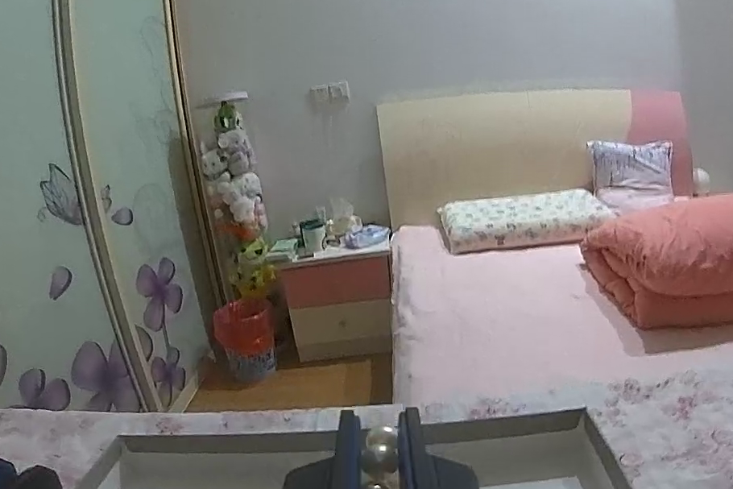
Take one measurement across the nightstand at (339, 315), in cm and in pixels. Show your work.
Physical size ~ 47.8 cm
Edge pixels: (332, 246), (344, 357)
Size in the image = sqrt((344 - 332)**2 + (357 - 246)**2) = 112 px
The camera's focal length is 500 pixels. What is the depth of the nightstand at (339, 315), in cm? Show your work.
Distance from the camera = focal length * physical size / size in the image = 500 * 47.8 / 112 = 213.4 cm
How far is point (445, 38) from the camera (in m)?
1.98
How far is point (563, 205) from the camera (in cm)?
188.5
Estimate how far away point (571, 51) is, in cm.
196.3
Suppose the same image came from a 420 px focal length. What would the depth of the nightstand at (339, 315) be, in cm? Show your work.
Distance from the camera = focal length * physical size / size in the image = 420 * 47.8 / 112 = 179.2 cm
